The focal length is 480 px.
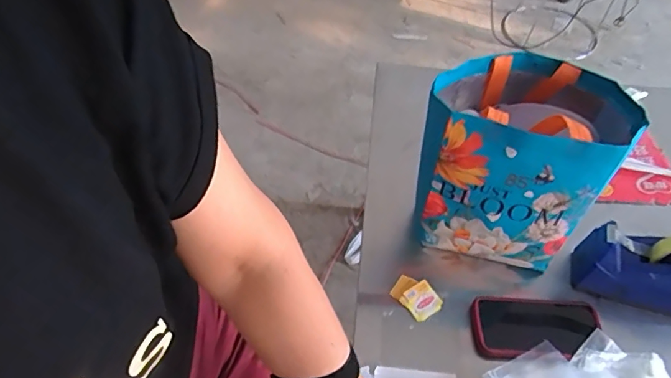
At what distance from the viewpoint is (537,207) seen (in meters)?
0.629

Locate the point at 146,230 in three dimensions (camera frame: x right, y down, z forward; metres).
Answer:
(-0.112, 0.025, 0.280)

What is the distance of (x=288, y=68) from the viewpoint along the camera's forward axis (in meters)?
1.912

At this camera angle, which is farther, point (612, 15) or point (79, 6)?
point (612, 15)

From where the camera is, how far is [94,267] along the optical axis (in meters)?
0.222

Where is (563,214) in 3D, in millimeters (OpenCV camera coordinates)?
(292, 35, 632)

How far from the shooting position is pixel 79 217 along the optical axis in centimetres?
21.1

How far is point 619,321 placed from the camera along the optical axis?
699mm

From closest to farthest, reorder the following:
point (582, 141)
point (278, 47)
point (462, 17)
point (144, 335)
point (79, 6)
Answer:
point (79, 6) < point (144, 335) < point (582, 141) < point (278, 47) < point (462, 17)

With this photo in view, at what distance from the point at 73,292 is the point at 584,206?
60.3 cm

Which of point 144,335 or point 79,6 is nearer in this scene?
point 79,6

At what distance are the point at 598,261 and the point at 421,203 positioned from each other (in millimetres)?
252

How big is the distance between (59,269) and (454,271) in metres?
0.643

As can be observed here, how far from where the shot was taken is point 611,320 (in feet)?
2.302

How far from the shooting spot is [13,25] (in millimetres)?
185

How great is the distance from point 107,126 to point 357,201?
4.025 ft

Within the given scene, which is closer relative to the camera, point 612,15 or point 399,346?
point 399,346

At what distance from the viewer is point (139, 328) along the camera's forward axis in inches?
10.50

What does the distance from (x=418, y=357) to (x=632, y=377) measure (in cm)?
27.5

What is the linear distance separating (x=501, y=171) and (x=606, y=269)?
0.223 m

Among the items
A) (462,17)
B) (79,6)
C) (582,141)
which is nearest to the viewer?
(79,6)

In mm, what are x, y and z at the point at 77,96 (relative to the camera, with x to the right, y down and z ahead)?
(-113, -40, 211)

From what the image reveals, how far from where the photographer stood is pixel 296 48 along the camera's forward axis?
1.932 m
